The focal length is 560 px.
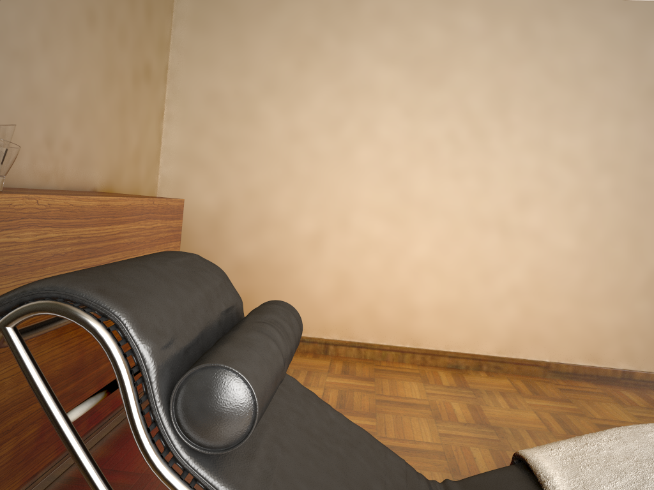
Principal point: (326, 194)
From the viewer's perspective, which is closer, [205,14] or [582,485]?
[582,485]

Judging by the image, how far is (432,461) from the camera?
6.99ft

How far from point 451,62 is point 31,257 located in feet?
8.79

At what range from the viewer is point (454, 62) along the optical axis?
3466 millimetres

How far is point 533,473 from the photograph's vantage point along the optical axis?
1201 mm

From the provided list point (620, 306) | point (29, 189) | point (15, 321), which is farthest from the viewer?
point (620, 306)

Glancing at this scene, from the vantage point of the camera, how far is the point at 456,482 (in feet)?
4.26

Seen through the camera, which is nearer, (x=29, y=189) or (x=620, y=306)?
(x=29, y=189)

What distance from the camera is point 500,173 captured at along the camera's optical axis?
3.44 meters

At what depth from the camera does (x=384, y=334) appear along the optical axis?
11.4 feet

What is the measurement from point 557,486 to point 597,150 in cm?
271

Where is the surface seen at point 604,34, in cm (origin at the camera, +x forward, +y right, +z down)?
(341, 168, -96)

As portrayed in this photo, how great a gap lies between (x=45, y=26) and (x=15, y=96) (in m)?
0.34

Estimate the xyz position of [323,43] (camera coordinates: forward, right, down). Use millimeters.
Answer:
(3524, -22, -942)

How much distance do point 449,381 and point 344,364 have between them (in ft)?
1.98

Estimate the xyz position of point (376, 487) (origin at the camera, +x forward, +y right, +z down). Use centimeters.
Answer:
(110, 10, 57)

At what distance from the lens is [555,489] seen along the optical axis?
1100 millimetres

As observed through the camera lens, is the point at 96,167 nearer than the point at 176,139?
Yes

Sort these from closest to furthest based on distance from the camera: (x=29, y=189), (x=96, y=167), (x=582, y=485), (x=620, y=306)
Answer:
(x=582, y=485) < (x=29, y=189) < (x=96, y=167) < (x=620, y=306)

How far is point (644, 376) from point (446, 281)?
1284mm

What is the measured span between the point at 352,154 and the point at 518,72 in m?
1.13

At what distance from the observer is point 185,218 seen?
357 cm

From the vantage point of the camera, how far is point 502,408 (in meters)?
2.79
